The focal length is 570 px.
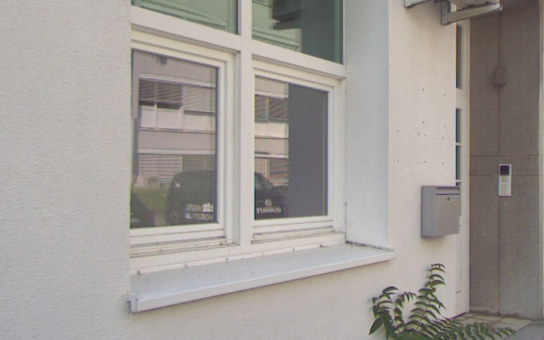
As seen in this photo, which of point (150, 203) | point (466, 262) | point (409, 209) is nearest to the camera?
point (150, 203)

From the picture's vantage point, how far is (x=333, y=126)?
3.67 meters

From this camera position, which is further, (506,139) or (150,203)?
(506,139)

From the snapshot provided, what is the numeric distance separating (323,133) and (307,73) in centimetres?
39

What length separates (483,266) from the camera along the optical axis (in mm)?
6143

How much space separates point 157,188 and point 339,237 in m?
1.34

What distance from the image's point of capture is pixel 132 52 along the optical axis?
2.31 metres

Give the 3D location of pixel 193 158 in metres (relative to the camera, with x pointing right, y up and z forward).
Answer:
(-0.39, 0.06, 2.98)

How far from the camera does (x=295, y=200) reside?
3937 millimetres

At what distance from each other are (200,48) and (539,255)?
462cm

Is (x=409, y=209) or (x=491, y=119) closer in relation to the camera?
(x=409, y=209)

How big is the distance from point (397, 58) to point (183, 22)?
1431 millimetres

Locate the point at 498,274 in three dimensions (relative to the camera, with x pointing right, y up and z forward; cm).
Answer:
(248, -110, 599)

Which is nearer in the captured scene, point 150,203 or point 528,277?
point 150,203

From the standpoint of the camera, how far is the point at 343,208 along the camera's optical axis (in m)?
3.62

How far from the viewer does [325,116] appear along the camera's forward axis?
3.62 metres

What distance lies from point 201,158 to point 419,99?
1575 mm

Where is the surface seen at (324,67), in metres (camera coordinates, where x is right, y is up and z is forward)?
(0.33, 0.61, 3.54)

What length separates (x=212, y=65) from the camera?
116 inches

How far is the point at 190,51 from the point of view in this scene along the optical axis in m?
2.82

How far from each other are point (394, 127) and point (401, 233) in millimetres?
645

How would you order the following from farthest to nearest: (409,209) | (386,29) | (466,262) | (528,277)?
1. (466,262)
2. (528,277)
3. (409,209)
4. (386,29)

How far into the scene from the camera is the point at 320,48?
379 centimetres
